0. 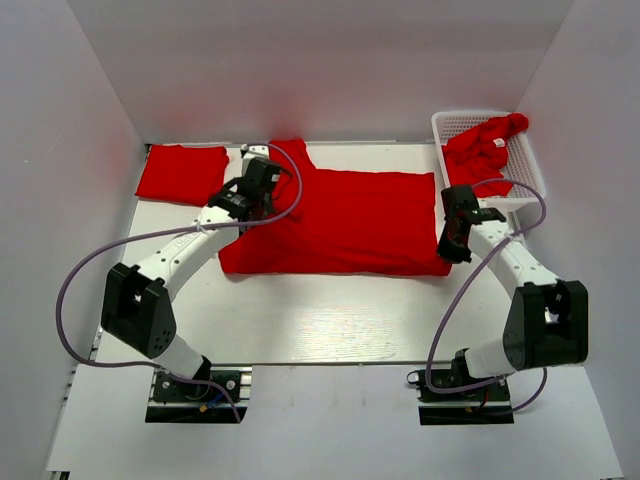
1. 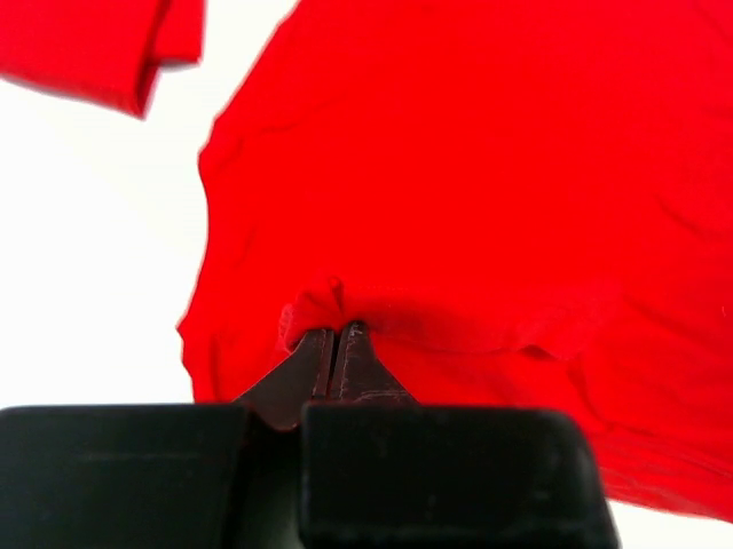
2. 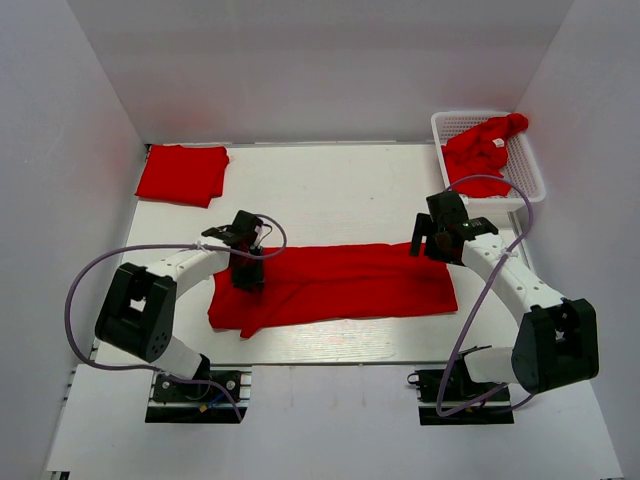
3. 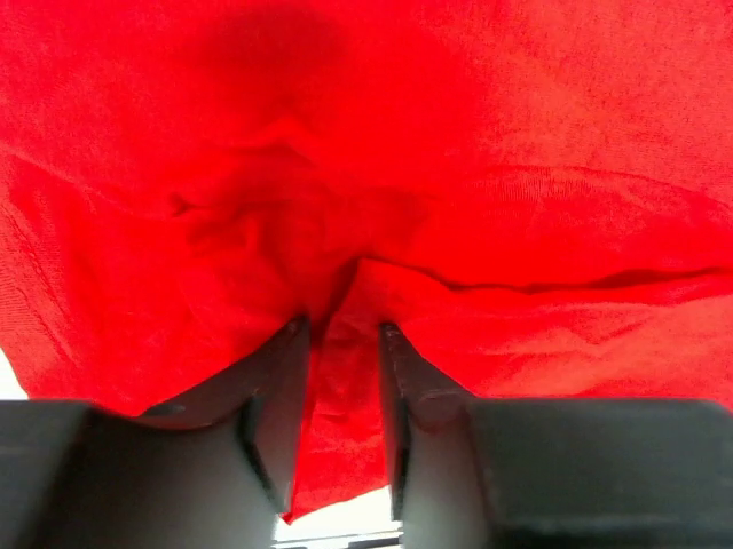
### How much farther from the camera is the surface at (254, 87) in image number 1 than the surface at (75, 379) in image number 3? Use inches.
6.6

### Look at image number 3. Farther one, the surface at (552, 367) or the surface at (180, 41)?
surface at (552, 367)

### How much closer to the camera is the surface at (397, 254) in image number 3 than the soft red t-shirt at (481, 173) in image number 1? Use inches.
6.9

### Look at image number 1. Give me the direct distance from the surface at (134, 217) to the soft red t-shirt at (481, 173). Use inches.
9.9

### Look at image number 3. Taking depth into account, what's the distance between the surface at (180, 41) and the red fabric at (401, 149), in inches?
2.2

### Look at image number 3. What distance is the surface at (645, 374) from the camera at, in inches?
7.3

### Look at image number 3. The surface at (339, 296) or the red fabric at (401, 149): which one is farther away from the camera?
surface at (339, 296)

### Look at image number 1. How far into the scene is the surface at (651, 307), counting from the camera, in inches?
11.9

